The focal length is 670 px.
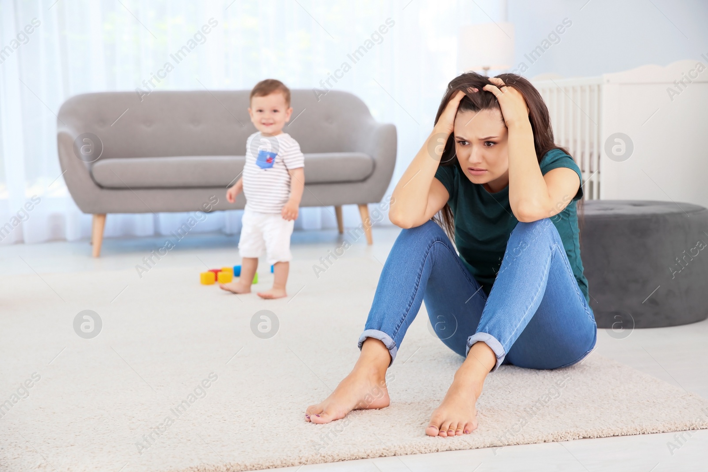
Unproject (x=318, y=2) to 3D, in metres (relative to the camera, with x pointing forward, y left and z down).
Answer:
(4.12, 0.22, -1.43)

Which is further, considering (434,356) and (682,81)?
(682,81)

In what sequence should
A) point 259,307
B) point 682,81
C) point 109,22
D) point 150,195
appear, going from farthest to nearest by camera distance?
point 109,22 → point 150,195 → point 682,81 → point 259,307

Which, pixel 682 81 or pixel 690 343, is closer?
pixel 690 343

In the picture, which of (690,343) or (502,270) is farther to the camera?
(690,343)

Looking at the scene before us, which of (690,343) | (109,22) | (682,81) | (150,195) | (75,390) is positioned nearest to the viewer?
(75,390)

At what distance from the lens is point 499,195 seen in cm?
133

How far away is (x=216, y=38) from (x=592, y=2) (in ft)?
7.08

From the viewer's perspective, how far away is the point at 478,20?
4.43 meters

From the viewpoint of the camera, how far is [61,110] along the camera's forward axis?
3.55 meters

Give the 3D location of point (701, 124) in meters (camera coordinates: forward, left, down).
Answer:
(2.59, -1.33, -0.43)

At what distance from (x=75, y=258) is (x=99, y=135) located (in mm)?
796

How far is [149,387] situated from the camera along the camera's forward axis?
1.39 metres

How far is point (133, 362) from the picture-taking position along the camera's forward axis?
1580mm

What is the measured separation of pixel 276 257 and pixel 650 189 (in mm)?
1460

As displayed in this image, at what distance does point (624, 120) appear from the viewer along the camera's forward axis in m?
2.56

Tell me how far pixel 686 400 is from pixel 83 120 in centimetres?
326

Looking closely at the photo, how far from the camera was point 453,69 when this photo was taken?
4.39 meters

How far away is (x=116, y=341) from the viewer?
1.77 metres

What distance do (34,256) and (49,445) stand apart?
8.04 feet

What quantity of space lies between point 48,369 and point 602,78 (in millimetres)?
2154

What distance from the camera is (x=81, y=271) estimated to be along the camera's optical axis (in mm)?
2816

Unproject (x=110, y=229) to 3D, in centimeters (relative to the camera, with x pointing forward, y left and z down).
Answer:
(396, 143, -4)
